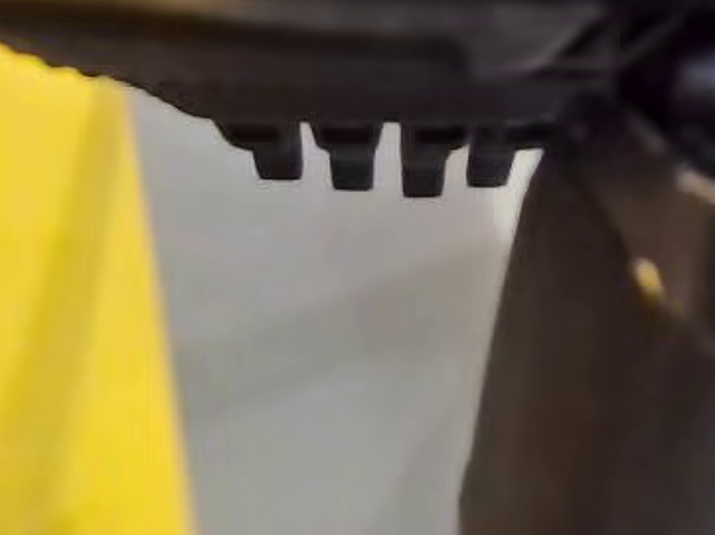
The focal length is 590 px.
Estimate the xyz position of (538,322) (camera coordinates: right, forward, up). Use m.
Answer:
(0.022, 0.071, -0.007)

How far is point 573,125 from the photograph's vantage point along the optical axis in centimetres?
6.6

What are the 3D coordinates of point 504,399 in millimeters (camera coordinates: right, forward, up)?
(19, 78, -17)

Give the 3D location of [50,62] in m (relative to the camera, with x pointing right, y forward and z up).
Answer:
(-0.033, 0.065, 0.022)

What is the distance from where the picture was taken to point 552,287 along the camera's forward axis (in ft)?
0.224

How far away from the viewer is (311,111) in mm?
74

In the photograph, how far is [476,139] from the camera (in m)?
0.092

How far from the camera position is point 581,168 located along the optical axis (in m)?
0.063

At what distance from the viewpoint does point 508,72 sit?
5.8 centimetres

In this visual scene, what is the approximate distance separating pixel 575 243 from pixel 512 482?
0.111 ft

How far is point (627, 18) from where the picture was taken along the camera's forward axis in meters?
0.052

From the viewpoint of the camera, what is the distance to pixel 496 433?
0.080 meters

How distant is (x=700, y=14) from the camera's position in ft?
0.170

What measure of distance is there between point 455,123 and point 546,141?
1.2cm

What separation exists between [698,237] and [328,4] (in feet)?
0.126

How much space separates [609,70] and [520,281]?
0.029 metres

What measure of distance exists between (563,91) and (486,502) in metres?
0.056

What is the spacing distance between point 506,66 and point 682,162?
1.9 centimetres
